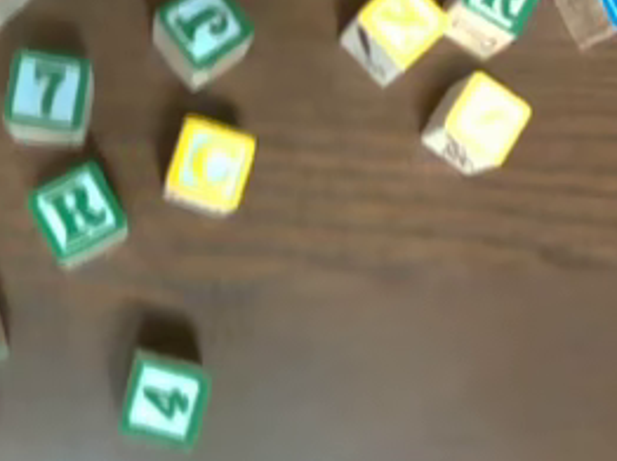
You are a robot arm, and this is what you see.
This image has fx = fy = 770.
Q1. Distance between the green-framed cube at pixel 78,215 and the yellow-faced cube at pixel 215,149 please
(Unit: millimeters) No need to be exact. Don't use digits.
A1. Fifty-nine millimetres

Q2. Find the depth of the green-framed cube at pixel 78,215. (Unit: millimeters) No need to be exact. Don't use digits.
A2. Two hundred ninety-four millimetres

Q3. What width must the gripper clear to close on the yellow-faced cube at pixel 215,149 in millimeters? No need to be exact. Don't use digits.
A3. Twenty-nine millimetres

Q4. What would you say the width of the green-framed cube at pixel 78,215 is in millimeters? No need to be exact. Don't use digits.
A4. Thirty millimetres

